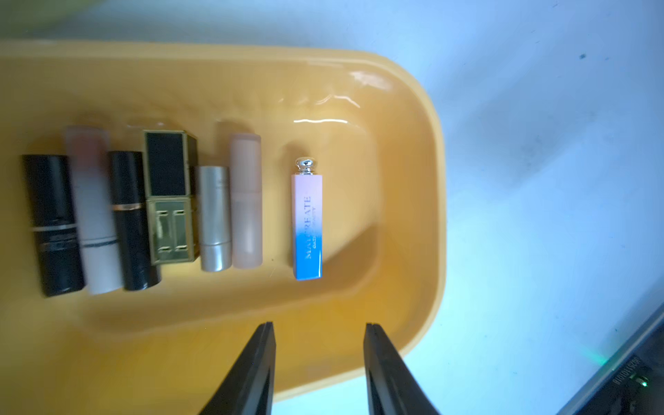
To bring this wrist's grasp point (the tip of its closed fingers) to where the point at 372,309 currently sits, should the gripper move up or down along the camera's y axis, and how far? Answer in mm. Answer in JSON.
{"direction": "down", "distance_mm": 23}

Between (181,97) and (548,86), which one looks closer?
(181,97)

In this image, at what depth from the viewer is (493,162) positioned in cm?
21.8

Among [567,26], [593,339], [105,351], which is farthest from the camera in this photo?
[593,339]

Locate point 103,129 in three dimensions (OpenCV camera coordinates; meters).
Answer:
(-0.133, -0.042, 0.138)

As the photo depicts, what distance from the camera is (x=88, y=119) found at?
134 mm

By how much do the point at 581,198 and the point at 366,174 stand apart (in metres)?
0.252

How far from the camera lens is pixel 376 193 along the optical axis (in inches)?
7.46

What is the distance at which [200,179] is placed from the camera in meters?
0.145

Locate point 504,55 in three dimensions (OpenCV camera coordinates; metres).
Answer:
(0.159, -0.126, 0.210)

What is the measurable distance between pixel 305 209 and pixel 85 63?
120 mm

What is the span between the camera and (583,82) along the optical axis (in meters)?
0.235

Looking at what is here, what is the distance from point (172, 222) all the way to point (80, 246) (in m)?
0.052

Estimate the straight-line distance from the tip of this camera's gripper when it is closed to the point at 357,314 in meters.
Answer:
0.086

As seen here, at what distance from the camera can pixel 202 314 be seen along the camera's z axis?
0.564ft

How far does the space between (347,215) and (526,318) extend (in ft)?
0.767

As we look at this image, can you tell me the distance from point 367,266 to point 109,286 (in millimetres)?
175

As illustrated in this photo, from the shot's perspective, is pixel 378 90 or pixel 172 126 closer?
pixel 378 90

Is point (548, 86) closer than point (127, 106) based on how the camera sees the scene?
No

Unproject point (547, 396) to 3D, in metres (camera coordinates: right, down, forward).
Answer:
(0.257, 0.209, 0.271)

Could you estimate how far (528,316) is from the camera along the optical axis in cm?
25.1

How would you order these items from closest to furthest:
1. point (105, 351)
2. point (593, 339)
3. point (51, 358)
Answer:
point (51, 358)
point (105, 351)
point (593, 339)

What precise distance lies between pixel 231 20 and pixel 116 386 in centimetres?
22.2

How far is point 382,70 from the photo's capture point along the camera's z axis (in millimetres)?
116

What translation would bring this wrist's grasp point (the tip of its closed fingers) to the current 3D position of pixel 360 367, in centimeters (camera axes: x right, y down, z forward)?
(1.9, 3.8, 4.0)

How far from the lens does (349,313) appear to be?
175 mm

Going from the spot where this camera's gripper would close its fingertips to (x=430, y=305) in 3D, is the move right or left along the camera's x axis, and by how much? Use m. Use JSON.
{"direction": "right", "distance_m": 0.063}
